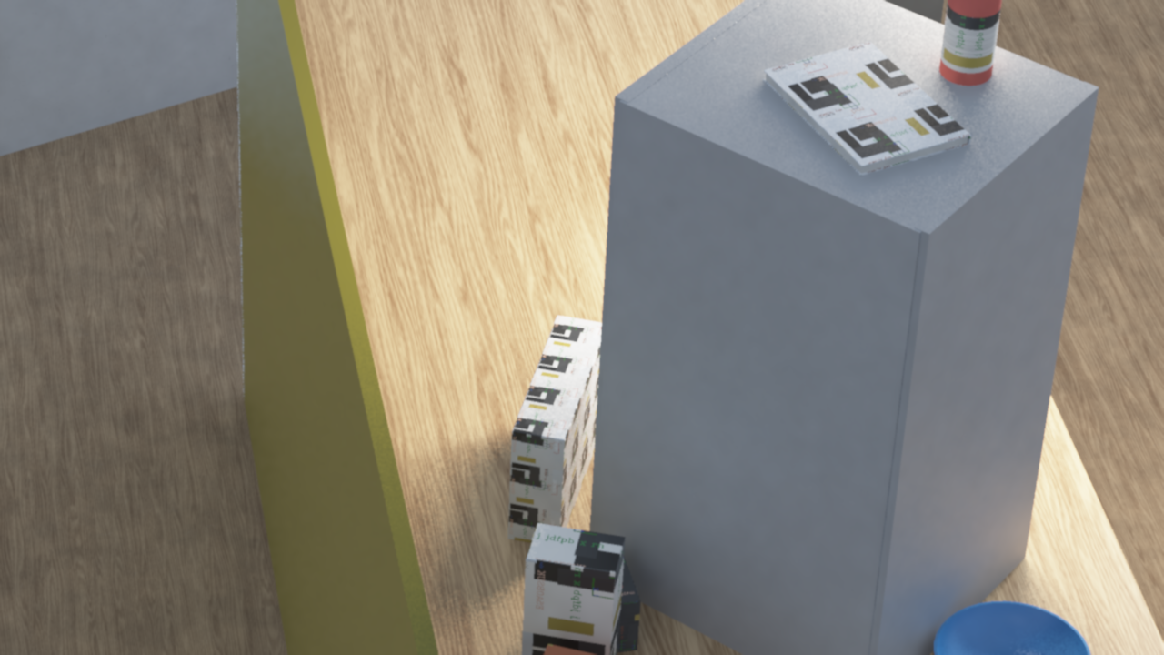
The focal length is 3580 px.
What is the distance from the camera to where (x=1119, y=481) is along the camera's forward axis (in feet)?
17.70

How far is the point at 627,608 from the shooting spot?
3735 millimetres

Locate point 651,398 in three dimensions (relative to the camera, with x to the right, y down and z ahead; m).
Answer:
(0.071, 0.073, 3.672)

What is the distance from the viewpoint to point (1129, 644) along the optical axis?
12.523 feet

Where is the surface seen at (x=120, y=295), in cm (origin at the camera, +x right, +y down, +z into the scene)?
(-73.0, -5.1, 565.8)

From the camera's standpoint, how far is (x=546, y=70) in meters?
4.65

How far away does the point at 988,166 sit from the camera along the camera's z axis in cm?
342.9

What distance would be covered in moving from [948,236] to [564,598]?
0.58 meters

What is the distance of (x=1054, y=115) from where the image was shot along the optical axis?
3504mm

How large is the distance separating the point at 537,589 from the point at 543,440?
22.0 cm

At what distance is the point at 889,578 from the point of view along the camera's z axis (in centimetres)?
360.4

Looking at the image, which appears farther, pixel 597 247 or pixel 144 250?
pixel 144 250

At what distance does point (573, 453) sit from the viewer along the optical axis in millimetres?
3885

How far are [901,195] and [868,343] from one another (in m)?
0.16

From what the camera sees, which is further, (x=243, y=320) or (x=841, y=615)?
(x=243, y=320)

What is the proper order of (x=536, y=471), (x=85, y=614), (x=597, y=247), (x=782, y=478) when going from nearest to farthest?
(x=782, y=478) < (x=536, y=471) < (x=597, y=247) < (x=85, y=614)

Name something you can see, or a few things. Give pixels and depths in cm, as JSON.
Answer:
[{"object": "box", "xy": [555, 429], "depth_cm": 382.2}]

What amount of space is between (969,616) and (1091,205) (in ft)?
7.45
